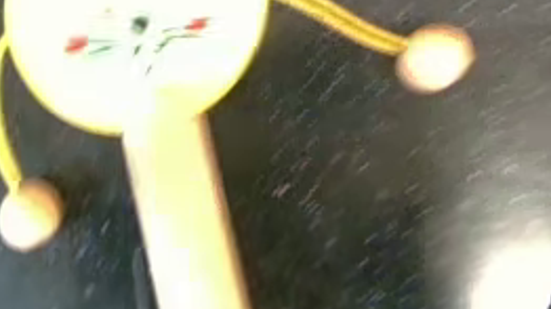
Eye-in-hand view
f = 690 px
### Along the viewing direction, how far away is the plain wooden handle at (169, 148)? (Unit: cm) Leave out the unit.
11.6

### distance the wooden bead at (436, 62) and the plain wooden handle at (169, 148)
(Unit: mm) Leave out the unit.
52

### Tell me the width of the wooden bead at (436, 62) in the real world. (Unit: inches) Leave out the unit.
0.6

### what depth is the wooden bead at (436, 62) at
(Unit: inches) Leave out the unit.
5.0

